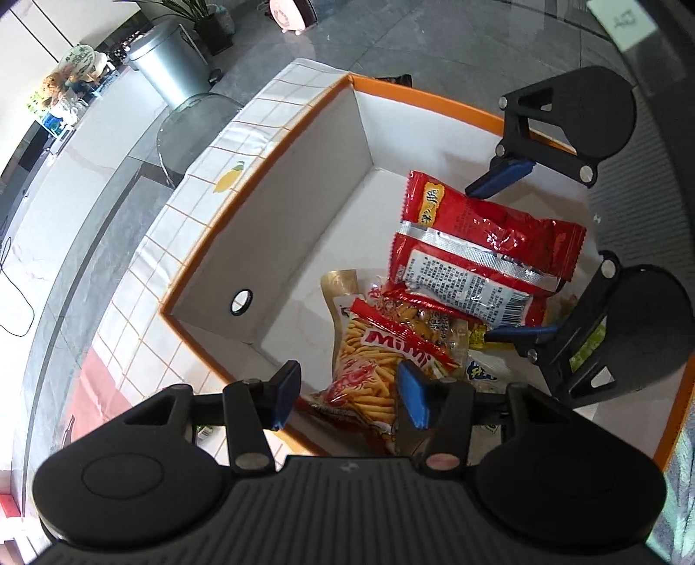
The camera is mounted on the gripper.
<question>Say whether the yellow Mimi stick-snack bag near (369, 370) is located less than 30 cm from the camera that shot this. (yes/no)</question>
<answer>Yes</answer>
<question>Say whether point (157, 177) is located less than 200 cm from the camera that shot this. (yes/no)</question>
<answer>Yes</answer>
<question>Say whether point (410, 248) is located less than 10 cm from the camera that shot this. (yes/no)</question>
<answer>No</answer>
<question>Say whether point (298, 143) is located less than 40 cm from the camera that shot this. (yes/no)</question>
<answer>Yes</answer>
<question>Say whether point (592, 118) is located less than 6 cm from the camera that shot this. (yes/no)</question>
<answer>No</answer>
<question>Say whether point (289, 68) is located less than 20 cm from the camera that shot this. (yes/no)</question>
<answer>No</answer>
